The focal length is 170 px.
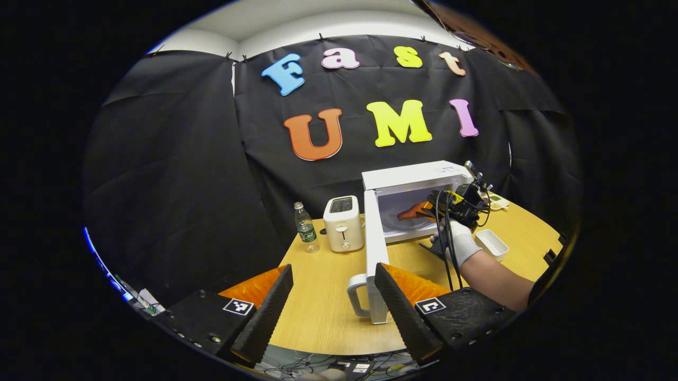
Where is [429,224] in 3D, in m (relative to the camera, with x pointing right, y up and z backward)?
(0.329, -0.129, -0.538)

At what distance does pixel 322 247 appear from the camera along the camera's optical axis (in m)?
0.607

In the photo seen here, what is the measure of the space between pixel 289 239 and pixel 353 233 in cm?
57.6

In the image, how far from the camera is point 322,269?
485mm

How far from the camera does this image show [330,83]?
2.458 ft

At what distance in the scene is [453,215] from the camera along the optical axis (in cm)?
27.7

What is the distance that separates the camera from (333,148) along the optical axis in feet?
2.768

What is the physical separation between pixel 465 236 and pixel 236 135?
98.5cm

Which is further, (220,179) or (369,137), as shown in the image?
(369,137)

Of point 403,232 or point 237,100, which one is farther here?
point 237,100

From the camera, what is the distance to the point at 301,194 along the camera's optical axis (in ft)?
2.893

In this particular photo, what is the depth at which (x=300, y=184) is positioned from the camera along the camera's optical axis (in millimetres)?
868

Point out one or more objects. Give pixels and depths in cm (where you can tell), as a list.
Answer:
- swung-open microwave door (374, 248): 20.8 cm
- toaster (344, 223): 52.0 cm
- wooden table (322, 313): 31.4 cm
- white tray (492, 243)
- water bottle (306, 227)

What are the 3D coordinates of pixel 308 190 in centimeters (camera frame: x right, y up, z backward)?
(-15.6, 1.5, -88.0)

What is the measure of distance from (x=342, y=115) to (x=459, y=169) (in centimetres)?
63.6

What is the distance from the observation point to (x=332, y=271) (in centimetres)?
47.2

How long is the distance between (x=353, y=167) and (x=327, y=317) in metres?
0.758
